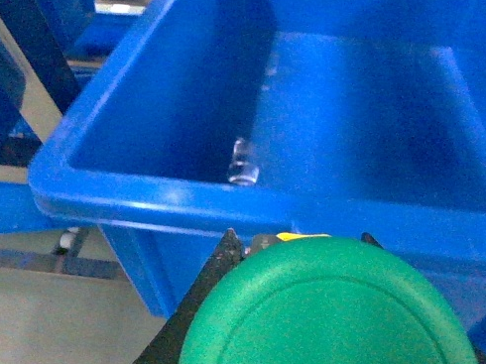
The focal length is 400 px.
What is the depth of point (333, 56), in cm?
56.8
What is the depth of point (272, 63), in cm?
55.1
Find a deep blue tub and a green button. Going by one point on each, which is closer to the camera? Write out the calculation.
Deep blue tub: at (165, 195), depth ≈ 16.1 cm
Green button: at (327, 318), depth ≈ 6.1 cm
Depths: 6.1 < 16.1
Closer: green button
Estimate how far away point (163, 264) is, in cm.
21.2
